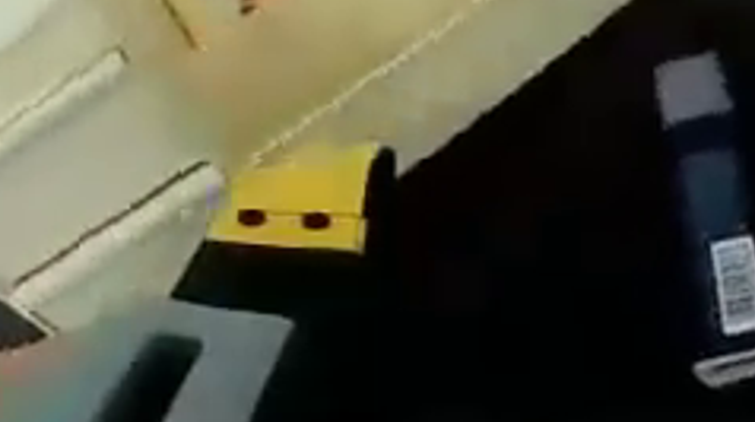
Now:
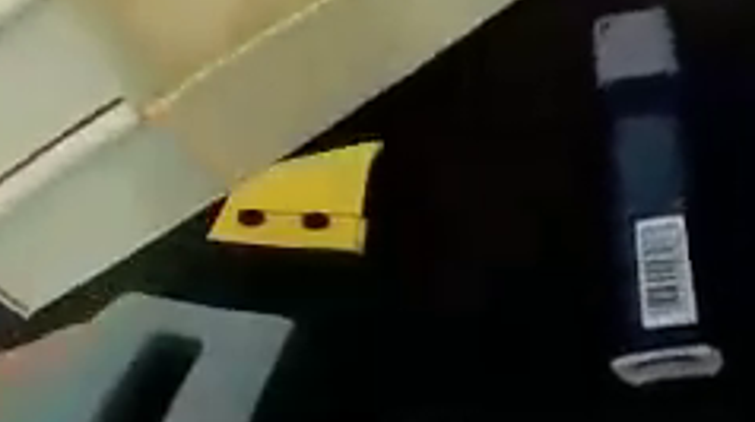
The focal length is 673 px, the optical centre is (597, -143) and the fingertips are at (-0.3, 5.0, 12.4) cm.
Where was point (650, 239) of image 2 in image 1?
[725, 258]
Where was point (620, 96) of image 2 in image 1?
[684, 135]
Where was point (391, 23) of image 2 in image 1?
[457, 77]
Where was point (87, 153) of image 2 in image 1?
[173, 212]
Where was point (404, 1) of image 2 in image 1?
[468, 56]
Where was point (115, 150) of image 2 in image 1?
[200, 209]
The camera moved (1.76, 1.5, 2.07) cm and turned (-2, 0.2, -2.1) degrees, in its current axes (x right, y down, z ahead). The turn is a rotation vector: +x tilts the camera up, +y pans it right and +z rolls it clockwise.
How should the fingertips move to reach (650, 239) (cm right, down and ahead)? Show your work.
Match in image 1: (725, 258)
Lens distortion: too large to triangulate
Depth ~ 14.5 cm
Right of the camera ~ 1.3 cm
Down from the camera ~ 9.4 cm
Offset = (right, down, depth) - fingertips = (1.3, 9.4, 14.5) - (-0.3, 5.0, 12.4) = (1.6, 4.4, 2.1) cm
If I closed now, would that point be between the fingertips? no
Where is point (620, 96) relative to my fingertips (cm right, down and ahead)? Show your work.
Match in image 1: (684, 135)
Lens distortion: too large to triangulate
Depth ~ 18.9 cm
Right of the camera ~ 0.7 cm
Down from the camera ~ 7.1 cm
Offset = (right, down, depth) - fingertips = (0.7, 7.1, 18.9) - (-0.3, 5.0, 12.4) = (1.0, 2.1, 6.5) cm
If I closed now, would that point be between the fingertips? no
